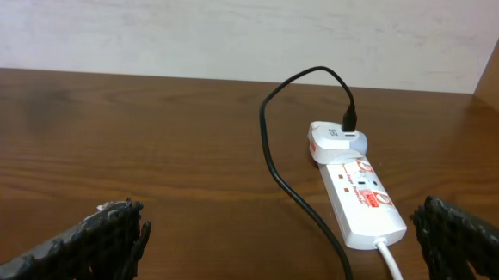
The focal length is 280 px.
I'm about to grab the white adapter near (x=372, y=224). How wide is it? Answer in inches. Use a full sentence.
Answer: Side to side, the width of the white adapter near (x=372, y=224) is about 2.5 inches.
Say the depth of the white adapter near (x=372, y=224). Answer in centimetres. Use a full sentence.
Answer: In camera coordinates, the white adapter near (x=372, y=224) has a depth of 27.4 centimetres.
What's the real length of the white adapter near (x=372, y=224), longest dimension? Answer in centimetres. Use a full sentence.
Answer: Based on the photo, the length of the white adapter near (x=372, y=224) is estimated at 15.9 centimetres.
